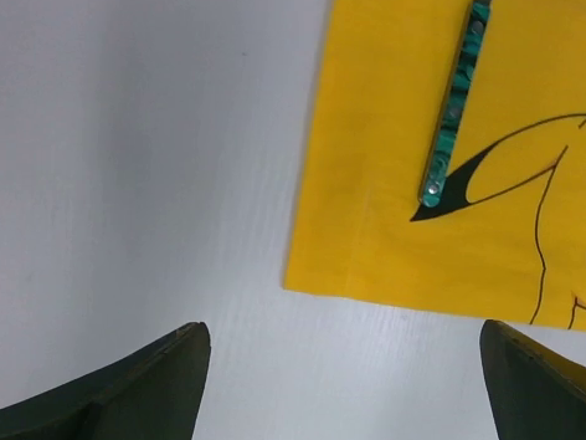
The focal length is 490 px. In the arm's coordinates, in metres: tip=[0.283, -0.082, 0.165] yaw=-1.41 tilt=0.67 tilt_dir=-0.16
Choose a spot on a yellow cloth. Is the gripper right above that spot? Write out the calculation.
Yellow cloth: at (577, 45)
Spot straight below the gripper: (285, 245)
Offset right in the image ≈ 0.181 m
Offset up in the image ≈ 0.118 m
Image right, in the arm's axes = (cos(yaw), sin(yaw)) = (cos(-1.41), sin(-1.41)) = (0.160, -0.987)
Image up, in the arm's axes = (-sin(yaw), cos(yaw)) = (0.987, 0.160)
Move = offset right × image right + offset up × image up = 0.181 × (0.160, -0.987) + 0.118 × (0.987, 0.160) = (0.145, -0.160) m
Goal = tip + move = (0.283, -0.082) + (0.145, -0.160) = (0.428, -0.242) m
Distance to move = √(0.145² + (-0.160)²) = 0.216 m
Lined up (within 0.02 m)? 0.216 ≥ 0.02, so no
